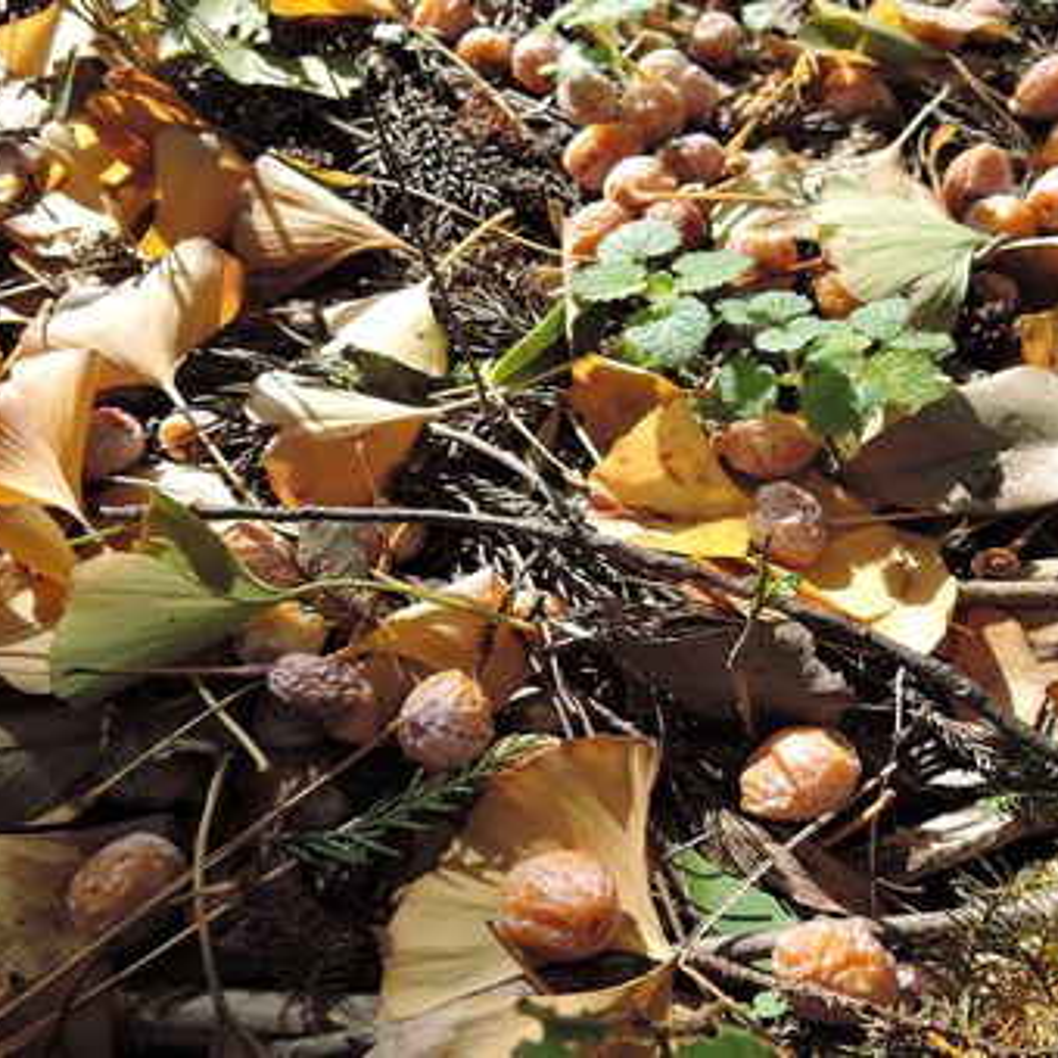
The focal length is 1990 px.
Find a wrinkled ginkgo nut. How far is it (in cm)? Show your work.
Location: (835, 966)
Endpoints: (776, 950), (900, 984)
Span in the image = √((900 - 776)² + (984 - 950)²) = 129 px
Physical span ≈ 2.1 cm
Distance from the camera = focal length × physical span / span in the image = 1990 × 2.1 / 129 = 32.4 cm
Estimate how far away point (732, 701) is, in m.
0.368
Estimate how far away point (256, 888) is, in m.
0.340
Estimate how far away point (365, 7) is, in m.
0.483
